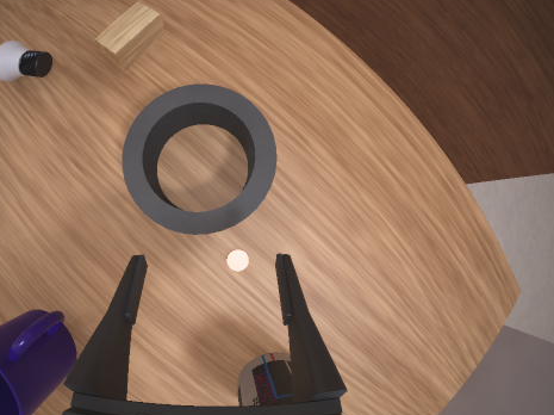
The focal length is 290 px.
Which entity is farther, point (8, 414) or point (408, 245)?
point (408, 245)

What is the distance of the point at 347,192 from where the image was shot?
0.254 meters

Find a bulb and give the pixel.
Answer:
(19, 62)

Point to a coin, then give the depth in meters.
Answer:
[237, 260], 0.230 meters

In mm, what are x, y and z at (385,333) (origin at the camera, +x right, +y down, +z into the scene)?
(113, 123, 258)

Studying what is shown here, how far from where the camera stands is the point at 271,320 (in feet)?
0.774

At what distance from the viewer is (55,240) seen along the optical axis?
20.0cm

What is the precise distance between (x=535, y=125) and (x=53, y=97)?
27.96 inches

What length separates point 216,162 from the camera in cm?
23.3

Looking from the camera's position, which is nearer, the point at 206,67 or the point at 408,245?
the point at 206,67

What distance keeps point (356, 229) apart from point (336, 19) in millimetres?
536

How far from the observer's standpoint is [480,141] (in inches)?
20.40

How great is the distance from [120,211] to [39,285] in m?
0.112

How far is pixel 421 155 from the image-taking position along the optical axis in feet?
0.899

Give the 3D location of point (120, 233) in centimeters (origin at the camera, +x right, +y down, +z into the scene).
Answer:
(-12.9, 2.0, 21.4)

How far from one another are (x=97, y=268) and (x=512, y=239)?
2182mm

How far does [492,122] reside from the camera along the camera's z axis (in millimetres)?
456

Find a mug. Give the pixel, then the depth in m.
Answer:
(18, 372), 0.113 m

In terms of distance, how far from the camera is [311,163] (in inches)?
9.79

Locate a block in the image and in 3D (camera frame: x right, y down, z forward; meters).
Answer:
(131, 35), at (-0.116, -0.149, 0.192)
